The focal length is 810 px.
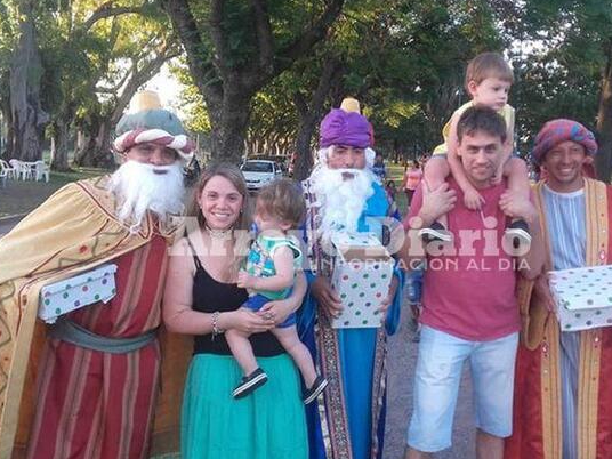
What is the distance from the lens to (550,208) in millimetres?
3431

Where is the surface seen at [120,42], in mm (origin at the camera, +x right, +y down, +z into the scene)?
(-9505, -9582, 42150)

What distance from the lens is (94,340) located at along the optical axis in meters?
2.90

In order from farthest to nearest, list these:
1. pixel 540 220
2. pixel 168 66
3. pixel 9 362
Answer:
1. pixel 168 66
2. pixel 540 220
3. pixel 9 362

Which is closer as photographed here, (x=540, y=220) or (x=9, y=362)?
(x=9, y=362)

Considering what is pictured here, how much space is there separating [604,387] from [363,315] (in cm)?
111

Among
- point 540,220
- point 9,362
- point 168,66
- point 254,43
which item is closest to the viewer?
point 9,362

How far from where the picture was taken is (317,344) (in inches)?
127

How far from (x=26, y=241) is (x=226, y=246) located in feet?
2.27

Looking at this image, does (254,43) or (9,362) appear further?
(254,43)

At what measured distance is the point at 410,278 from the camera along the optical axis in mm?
3377

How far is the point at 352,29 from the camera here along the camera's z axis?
18817 millimetres

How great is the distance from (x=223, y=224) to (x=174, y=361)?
0.63 m

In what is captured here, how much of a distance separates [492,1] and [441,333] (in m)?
9.95

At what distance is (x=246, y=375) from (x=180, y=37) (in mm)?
11767

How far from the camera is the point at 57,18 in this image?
1351 inches

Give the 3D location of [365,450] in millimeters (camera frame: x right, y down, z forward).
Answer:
(251, 925, 3349)

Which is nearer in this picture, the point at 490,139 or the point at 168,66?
the point at 490,139

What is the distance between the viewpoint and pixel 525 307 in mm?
3377

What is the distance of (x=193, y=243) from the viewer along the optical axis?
296 centimetres

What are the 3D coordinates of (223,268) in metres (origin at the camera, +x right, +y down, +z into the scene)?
(-0.30, 0.14, 2.95)

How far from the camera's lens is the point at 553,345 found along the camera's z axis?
3391 mm

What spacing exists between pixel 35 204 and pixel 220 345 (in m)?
19.4
